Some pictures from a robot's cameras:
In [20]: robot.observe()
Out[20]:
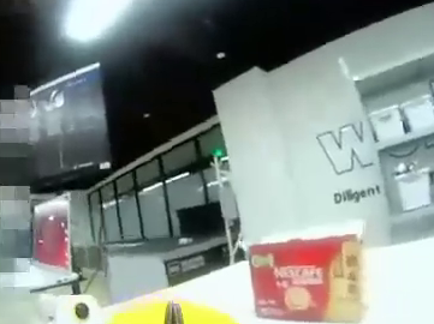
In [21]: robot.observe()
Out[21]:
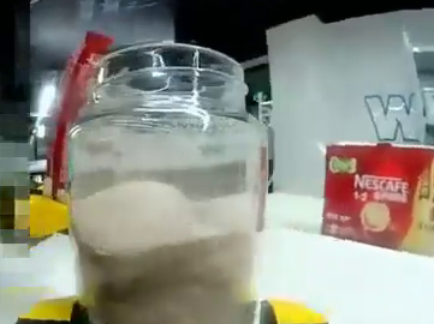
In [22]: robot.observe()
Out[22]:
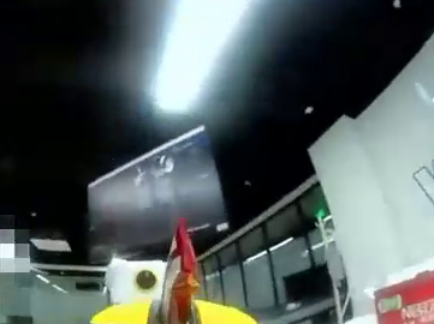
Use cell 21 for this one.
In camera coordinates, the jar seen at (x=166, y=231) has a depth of 0.07 metres.
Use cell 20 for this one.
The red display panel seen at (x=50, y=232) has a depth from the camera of 0.68 metres.
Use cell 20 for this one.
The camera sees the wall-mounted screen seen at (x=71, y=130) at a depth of 0.68 metres.
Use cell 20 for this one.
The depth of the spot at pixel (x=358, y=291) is 0.35 metres.
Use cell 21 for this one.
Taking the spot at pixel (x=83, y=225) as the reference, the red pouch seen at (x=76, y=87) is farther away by 0.06 metres.
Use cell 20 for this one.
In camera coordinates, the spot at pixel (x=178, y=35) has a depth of 2.19 metres.
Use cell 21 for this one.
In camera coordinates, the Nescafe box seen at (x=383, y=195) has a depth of 0.37 metres.
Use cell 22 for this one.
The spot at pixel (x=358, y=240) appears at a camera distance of 2.29 metres.
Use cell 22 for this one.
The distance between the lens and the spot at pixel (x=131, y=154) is 2.63 metres.
